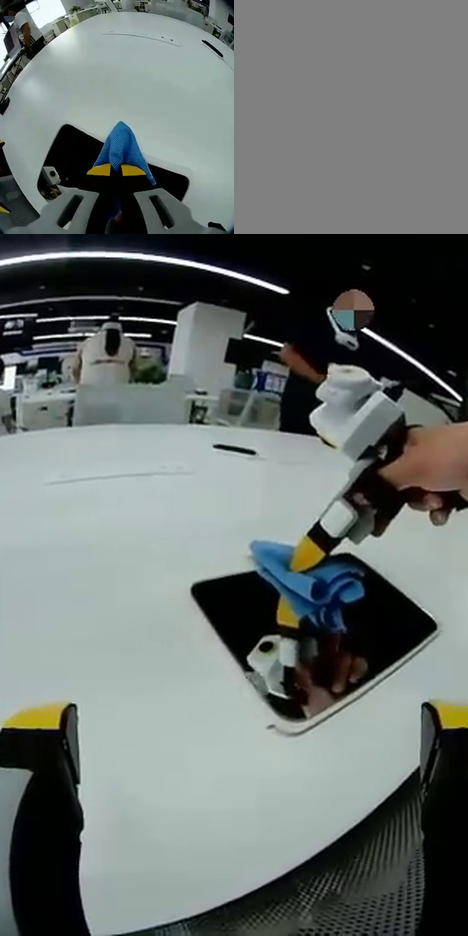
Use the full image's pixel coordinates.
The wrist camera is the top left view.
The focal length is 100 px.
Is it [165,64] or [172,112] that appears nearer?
[172,112]

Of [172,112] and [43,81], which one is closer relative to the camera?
[172,112]

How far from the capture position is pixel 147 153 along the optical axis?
0.128 meters

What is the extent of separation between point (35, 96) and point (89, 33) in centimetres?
34.6

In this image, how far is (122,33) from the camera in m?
0.272

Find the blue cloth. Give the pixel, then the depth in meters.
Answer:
(119,144), 0.108 meters

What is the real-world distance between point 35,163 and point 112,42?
0.369 m

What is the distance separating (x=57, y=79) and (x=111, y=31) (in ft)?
0.903

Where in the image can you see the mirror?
(70, 153)

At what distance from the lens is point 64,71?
0.743ft

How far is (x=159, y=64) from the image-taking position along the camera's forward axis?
0.621 feet

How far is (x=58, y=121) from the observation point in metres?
0.169

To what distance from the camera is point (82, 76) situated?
0.669 ft

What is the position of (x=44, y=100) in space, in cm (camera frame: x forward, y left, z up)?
(19.9, 17.3, 4.0)

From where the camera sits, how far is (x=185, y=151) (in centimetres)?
12.0

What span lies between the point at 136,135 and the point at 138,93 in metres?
0.070

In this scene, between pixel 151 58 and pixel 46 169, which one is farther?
pixel 151 58

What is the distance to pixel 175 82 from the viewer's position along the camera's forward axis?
0.166 metres

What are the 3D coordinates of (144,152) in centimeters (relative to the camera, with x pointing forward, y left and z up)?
(12.9, -3.8, -4.7)
